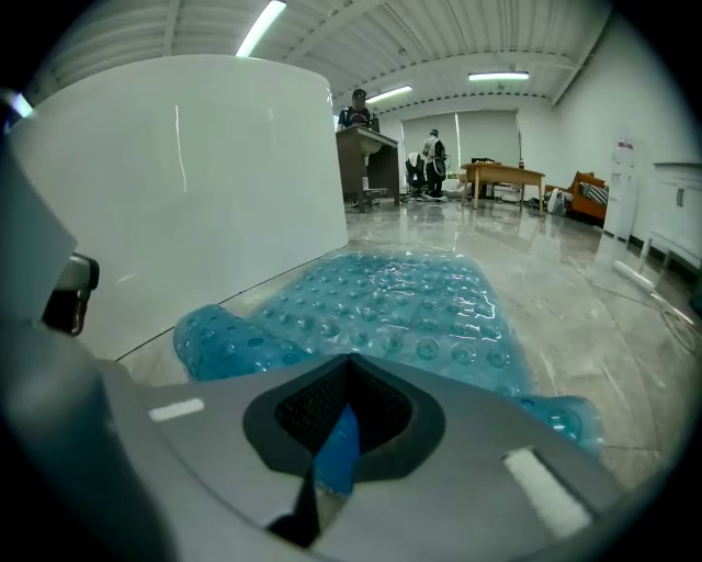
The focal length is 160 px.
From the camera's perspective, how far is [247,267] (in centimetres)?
34.7

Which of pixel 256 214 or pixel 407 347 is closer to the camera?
pixel 407 347

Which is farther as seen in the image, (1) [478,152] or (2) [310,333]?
(1) [478,152]

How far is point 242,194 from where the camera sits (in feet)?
0.983

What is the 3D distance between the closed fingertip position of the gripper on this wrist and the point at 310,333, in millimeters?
130

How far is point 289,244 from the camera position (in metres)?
0.417

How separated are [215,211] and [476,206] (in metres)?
1.976

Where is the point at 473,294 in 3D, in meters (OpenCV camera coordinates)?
(0.216, 0.031, 0.249)

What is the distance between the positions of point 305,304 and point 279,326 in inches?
2.46

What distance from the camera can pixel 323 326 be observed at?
0.235 meters

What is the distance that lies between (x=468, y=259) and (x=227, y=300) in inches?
23.47

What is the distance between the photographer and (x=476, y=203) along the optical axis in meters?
1.341

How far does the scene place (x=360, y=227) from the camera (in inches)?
33.36

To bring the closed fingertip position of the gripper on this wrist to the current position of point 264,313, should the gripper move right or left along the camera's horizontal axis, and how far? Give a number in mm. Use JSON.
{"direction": "left", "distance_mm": 145}

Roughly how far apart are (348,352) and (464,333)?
15.3 cm

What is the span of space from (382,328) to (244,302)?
28.6 cm

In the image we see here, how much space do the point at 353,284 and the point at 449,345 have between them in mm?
204

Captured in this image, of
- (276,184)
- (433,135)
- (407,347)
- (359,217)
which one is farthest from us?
(433,135)

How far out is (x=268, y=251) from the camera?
378mm

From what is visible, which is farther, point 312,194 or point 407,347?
point 312,194

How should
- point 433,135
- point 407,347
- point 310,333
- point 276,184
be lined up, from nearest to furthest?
point 407,347
point 310,333
point 276,184
point 433,135

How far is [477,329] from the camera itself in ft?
0.604

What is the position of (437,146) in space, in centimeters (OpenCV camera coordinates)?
(197.3, -294.2, 290.7)

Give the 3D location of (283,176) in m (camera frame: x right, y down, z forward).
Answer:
(-0.163, -0.249, 0.356)

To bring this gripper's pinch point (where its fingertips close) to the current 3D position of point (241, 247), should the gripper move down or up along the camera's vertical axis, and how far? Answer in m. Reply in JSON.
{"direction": "up", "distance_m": 0.118}

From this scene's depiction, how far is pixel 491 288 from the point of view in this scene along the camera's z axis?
25.6 cm

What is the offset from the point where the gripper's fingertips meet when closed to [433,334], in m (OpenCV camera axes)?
(0.116, 0.021, 0.088)
